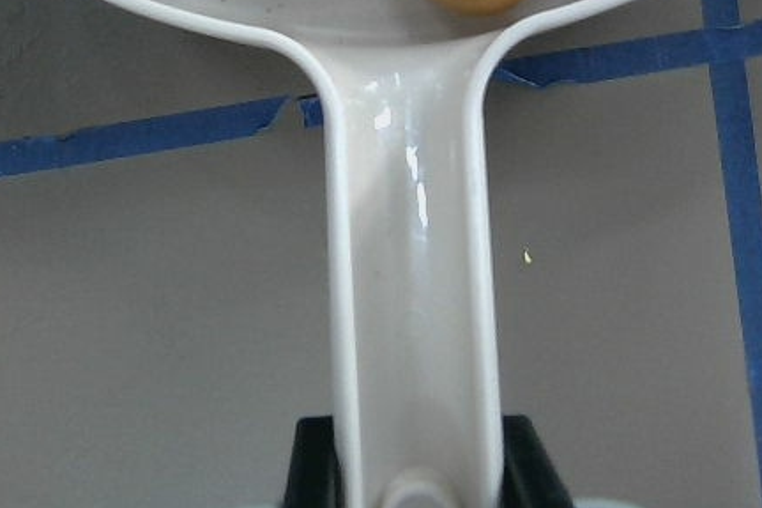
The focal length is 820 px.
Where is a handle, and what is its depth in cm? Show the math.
Location: (416, 411)
Opposite edges: (333, 323), (492, 317)
Size in pixels = sqrt((492 - 333)^2 + (323 - 317)^2) = 159 px
Actual size ≈ 2.8 cm
Depth = focal length * actual size / size in pixels = 820 * 2.8 / 159 = 14.4 cm
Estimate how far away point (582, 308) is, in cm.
23.7
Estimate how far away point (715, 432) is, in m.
0.239
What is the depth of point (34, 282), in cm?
24.0
